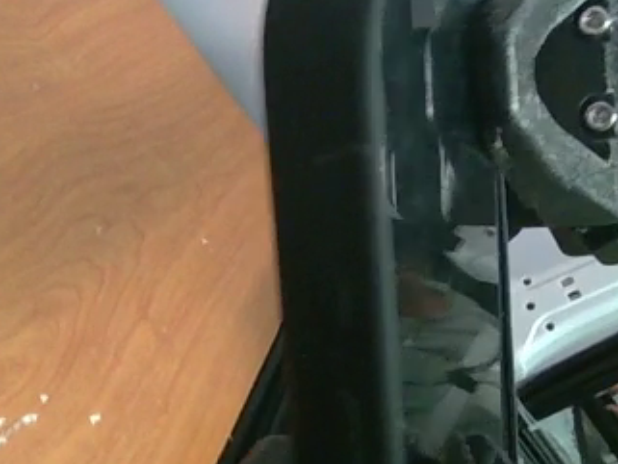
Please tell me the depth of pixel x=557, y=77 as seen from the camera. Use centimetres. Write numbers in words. Sixteen centimetres.
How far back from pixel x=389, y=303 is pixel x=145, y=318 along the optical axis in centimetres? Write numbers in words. Forty centimetres.
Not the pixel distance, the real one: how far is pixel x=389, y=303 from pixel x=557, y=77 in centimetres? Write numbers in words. Ten centimetres.
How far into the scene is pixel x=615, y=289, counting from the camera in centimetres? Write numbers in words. Forty-eight centimetres.
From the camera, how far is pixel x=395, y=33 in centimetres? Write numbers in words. Eight centimetres.
